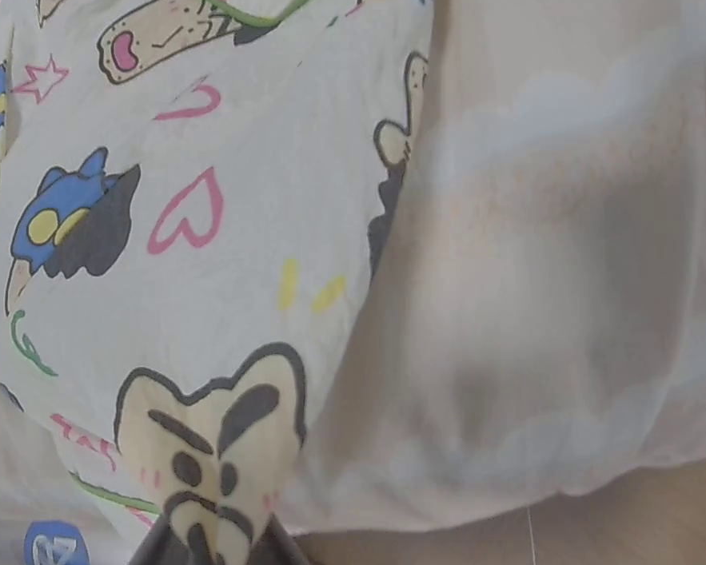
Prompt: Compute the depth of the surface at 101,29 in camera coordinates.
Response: Somewhere near 11 cm.

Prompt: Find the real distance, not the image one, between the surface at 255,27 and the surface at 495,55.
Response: 6 cm or so.

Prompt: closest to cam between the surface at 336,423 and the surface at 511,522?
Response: Pretty sure it's the surface at 336,423.

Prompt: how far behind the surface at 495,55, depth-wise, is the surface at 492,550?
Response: Around 41 cm deeper.

